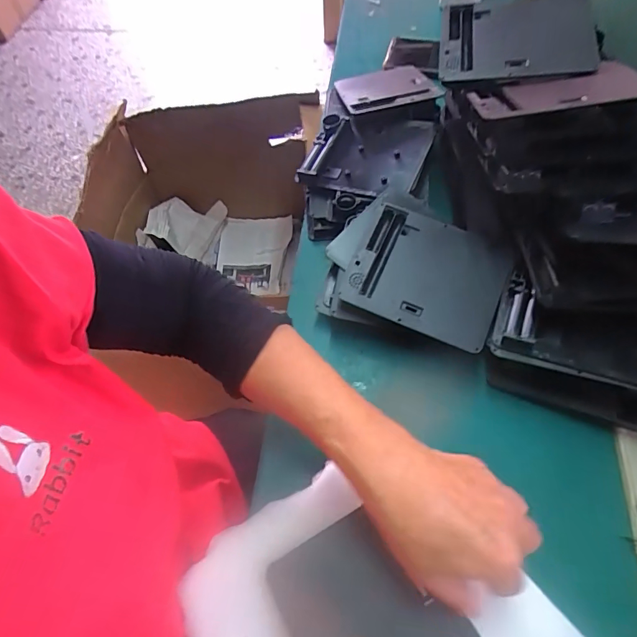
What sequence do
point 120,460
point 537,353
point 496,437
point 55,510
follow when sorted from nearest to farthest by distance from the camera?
point 55,510, point 120,460, point 537,353, point 496,437

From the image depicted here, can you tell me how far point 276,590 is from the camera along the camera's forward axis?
0.32m

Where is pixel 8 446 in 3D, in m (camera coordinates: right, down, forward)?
(-0.148, 0.061, 0.207)

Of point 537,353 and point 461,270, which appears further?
point 461,270

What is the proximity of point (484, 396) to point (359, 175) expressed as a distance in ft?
0.89

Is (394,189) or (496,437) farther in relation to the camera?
(394,189)

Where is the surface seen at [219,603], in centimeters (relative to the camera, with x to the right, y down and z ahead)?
(-7.3, 21.0, 32.0)

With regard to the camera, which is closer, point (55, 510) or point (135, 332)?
point (55, 510)

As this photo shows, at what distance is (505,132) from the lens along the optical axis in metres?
0.35

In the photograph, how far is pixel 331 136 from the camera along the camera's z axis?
0.51 m

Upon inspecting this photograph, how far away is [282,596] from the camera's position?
0.32 m

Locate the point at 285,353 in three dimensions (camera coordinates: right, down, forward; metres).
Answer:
(-0.023, 0.025, 0.304)

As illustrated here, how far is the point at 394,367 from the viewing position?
0.42 metres

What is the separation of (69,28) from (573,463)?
242.5 centimetres

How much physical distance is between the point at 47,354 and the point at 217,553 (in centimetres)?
20.6

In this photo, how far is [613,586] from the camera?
32.6cm

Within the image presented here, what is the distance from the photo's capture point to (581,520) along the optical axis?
35.2 cm

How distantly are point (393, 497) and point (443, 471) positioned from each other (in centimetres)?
3.8

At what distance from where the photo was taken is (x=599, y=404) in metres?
0.37

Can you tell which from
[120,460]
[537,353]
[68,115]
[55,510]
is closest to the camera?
[55,510]

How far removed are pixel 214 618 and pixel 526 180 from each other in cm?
41.4

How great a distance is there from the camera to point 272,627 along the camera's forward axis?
311 mm

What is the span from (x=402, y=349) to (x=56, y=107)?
6.362 feet
